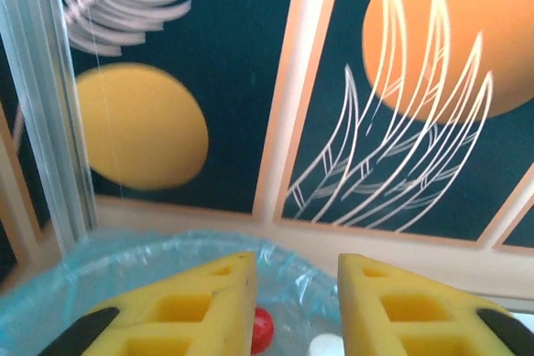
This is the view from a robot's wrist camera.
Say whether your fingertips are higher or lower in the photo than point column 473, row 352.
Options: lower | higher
higher
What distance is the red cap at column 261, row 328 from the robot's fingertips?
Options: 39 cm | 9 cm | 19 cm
19 cm
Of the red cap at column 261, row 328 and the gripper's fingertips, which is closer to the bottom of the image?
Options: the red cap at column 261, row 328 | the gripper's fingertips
the red cap at column 261, row 328
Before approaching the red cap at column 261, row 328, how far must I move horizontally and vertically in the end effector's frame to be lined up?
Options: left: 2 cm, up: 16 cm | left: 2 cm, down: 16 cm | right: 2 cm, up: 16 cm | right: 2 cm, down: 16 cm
left: 2 cm, down: 16 cm
